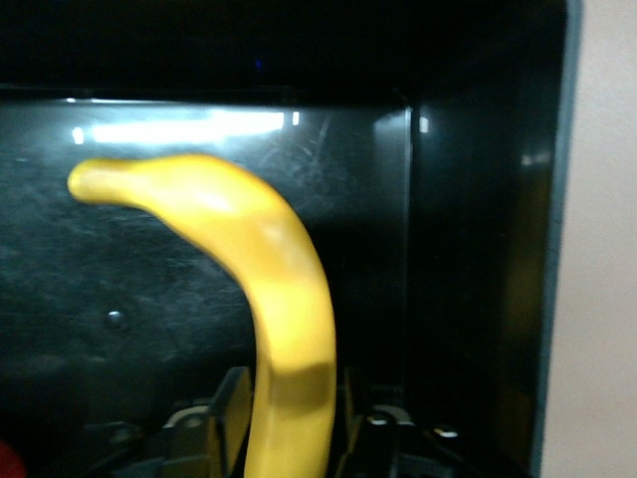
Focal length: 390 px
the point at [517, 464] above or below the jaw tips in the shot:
below
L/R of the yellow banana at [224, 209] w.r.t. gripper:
left
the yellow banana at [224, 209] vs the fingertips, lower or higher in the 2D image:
higher
